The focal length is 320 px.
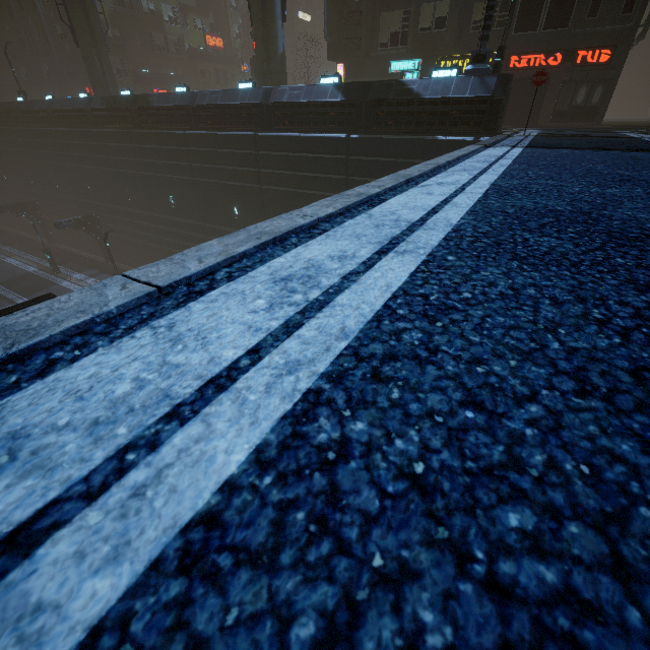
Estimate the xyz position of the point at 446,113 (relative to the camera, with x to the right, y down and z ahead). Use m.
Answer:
(5.27, -9.20, 14.12)

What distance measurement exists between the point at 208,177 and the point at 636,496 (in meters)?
25.1

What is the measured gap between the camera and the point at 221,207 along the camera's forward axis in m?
22.9

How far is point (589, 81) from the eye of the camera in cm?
1898

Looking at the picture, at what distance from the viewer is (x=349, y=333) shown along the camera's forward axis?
1.08m

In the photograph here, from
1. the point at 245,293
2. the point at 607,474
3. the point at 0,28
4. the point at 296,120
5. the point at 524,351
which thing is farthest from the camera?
the point at 0,28

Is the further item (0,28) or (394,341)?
(0,28)

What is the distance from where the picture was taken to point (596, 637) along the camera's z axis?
45cm

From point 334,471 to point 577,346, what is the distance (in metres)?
0.87

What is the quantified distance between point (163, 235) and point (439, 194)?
1158 inches

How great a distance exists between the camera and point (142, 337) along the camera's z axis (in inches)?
44.0

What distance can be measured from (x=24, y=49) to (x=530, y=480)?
6671 centimetres

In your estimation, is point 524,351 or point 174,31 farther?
point 174,31

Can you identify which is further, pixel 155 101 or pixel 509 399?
pixel 155 101

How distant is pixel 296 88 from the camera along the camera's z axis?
17.2 m

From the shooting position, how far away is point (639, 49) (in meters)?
69.6

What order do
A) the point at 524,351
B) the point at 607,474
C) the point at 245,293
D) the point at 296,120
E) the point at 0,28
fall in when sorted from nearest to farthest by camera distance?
the point at 607,474 < the point at 524,351 < the point at 245,293 < the point at 296,120 < the point at 0,28

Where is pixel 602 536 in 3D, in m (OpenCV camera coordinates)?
(0.48, 0.36, 0.56)

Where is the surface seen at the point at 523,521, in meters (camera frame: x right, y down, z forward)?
(0.35, 0.35, 0.58)

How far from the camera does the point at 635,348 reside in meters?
1.00

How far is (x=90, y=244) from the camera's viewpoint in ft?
116

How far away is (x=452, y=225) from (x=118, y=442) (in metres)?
2.11

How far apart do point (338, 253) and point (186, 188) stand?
25.8 m
